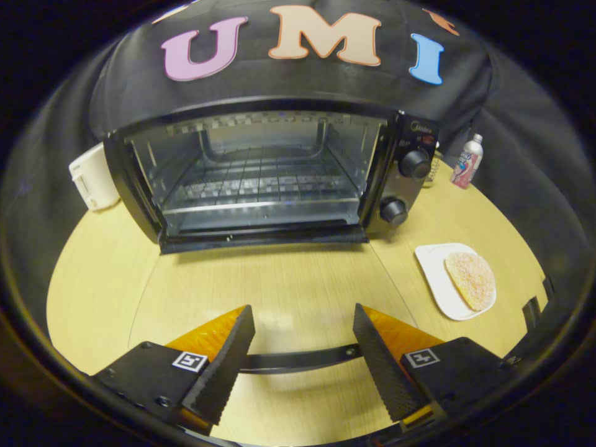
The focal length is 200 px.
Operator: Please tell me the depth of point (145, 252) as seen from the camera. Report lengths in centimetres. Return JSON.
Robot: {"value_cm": 24.3}
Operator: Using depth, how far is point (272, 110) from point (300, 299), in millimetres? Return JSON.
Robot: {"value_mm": 212}
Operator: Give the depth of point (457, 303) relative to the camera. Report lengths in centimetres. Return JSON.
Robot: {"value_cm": 18.3}
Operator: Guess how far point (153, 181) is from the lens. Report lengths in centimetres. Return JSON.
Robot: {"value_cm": 17.6}
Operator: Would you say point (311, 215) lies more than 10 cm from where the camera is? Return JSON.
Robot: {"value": true}
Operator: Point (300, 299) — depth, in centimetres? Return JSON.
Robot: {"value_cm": 20.8}
